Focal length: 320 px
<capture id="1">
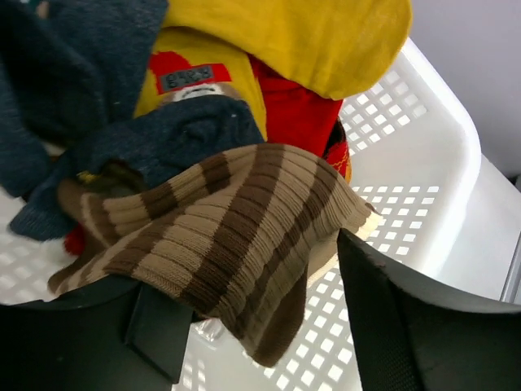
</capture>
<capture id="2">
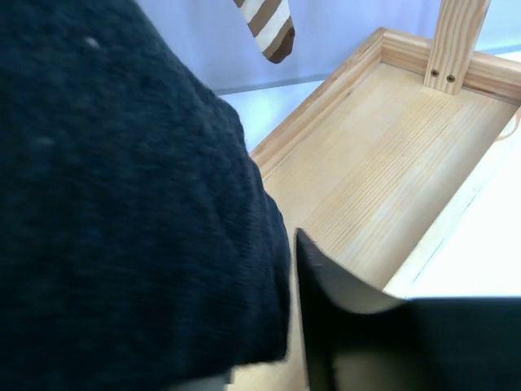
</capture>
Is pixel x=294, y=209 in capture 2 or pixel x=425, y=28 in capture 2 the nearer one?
pixel x=294, y=209 in capture 2
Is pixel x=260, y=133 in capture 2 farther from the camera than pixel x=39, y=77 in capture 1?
yes
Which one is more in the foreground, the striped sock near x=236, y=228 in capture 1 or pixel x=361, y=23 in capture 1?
the striped sock near x=236, y=228 in capture 1
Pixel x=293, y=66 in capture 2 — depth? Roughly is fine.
54 cm
